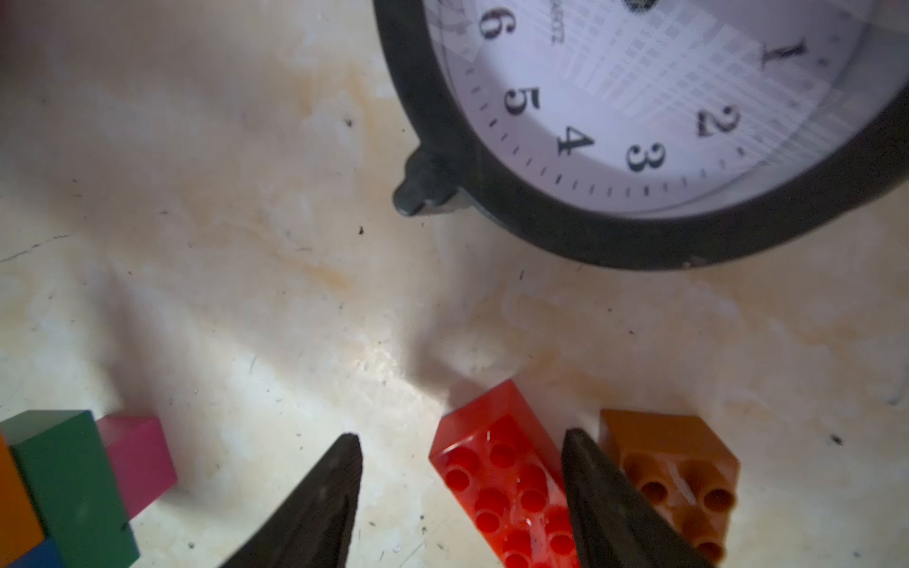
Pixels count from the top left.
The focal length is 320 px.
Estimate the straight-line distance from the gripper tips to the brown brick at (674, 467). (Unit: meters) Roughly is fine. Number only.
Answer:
0.06
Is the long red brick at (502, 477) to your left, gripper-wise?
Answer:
No.
